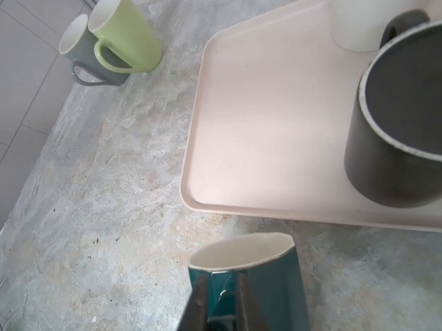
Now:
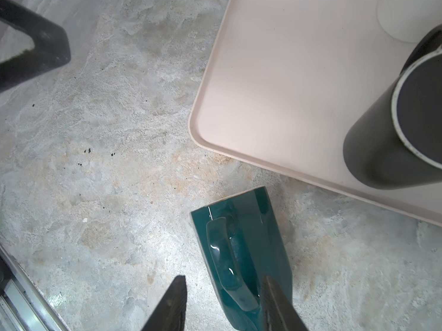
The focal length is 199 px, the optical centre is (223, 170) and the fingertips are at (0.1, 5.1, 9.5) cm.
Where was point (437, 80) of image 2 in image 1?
[404, 69]
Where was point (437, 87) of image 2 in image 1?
[408, 75]
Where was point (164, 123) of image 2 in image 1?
[160, 196]
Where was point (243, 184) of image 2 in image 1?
[246, 240]
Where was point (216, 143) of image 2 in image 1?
[209, 202]
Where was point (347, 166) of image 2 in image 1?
[358, 190]
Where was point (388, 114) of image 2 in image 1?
[362, 118]
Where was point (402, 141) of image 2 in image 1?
[390, 143]
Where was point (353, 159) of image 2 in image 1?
[360, 180]
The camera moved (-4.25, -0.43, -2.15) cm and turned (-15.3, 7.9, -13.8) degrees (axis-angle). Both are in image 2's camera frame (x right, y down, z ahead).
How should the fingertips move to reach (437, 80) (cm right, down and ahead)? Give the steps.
Match in image 1: (404, 69)
Lens distortion: small
Without the rotation = (404, 69) rotated by (15.3, -7.9, 13.8) degrees = (405, 58)
Disparity in x = 405 − 437 = -32 px
Pixels from centre = 405 − 223 = 182 px
Depth = (focal length × move right − pixels from centre × move ahead) ÷ disparity = (199 × (-4.25) − 182 × (-2.15)) ÷ (-32) = (-845.75 − (-391.3)) ÷ (-32) = -454.45 ÷ (-32) = 14.2 cm
Right of the camera ≈ 15.3 cm
Down from the camera ≈ -6.0 cm
From the fingertips = (right, down, depth) − fingertips = (15.3, -6.0, 14.2) − (0.1, 5.1, 9.5) = (15.2, -11.1, 4.7) cm
If I closed now, would that point be between the fingertips? no
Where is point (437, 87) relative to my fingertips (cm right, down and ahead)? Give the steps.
Match in image 1: (408, 75)
Lens distortion: small, but non-square pixels can throw off triangulation
Estimated depth ≈ 13.6 cm
Right of the camera ≈ 14.6 cm
Down from the camera ≈ -5.3 cm
From the fingertips = (right, down, depth) − fingertips = (14.6, -5.3, 13.6) − (0.1, 5.1, 9.5) = (14.5, -10.4, 4.1) cm
If I closed now, would that point be between the fingertips? no
